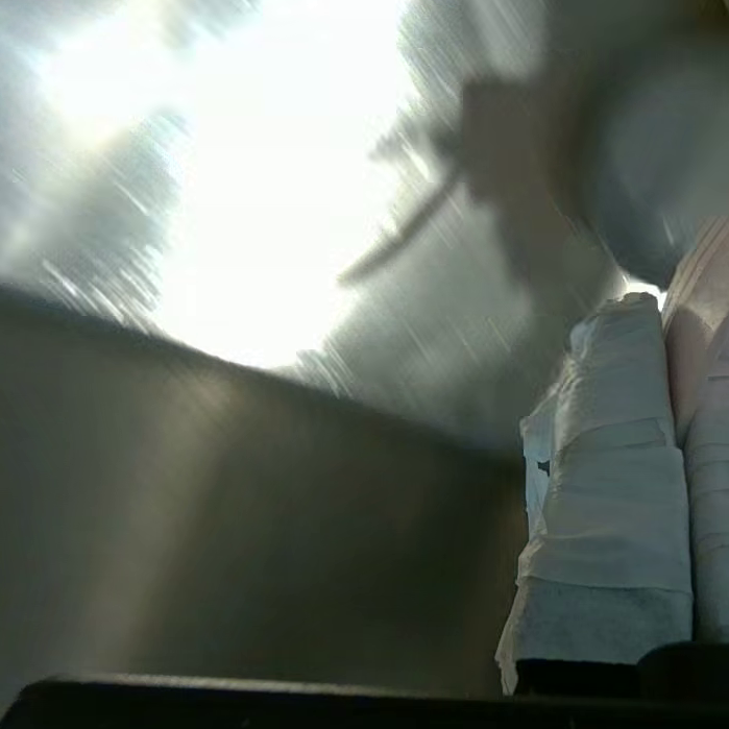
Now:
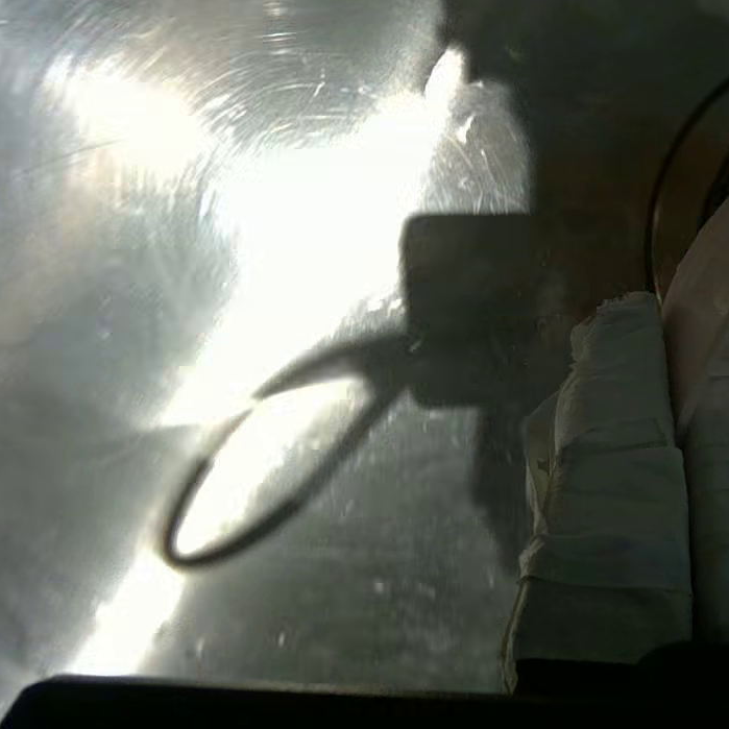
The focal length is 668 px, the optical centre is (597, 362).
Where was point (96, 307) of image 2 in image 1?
out of view
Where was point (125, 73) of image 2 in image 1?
out of view
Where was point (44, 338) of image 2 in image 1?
out of view
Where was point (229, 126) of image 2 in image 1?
out of view
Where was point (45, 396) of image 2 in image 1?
out of view
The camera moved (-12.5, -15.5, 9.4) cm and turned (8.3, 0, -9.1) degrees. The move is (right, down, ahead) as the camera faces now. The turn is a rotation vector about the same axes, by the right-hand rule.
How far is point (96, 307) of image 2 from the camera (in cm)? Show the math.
Same point in image 1: out of view, so can't triangulate
Depth ≈ 15.5 cm
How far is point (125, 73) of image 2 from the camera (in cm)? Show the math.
Same point in image 1: out of view, so can't triangulate
Depth ≈ 15.0 cm
